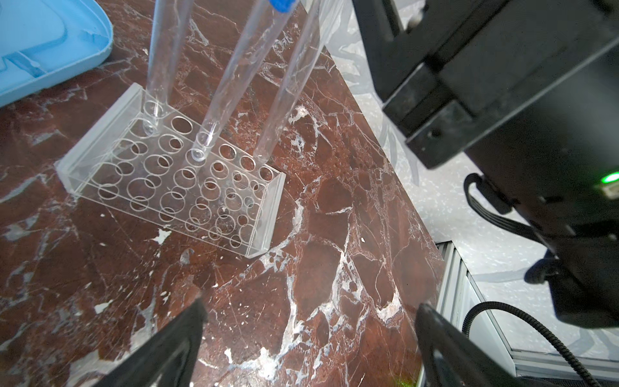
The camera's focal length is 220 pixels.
Which has more distance from the camera: the surface at (335, 361) or the surface at (331, 66)? surface at (331, 66)
Is the surface at (350, 154) at less than 30 inches from the camera? Return a boolean. true
Tell me how far into the scene the surface at (346, 187) sits, measured from the camera. [inches] 13
Say the depth of the surface at (237, 137). [inches] 9
Tell me the distance from the viewpoint to the surface at (239, 104). [inches] 10
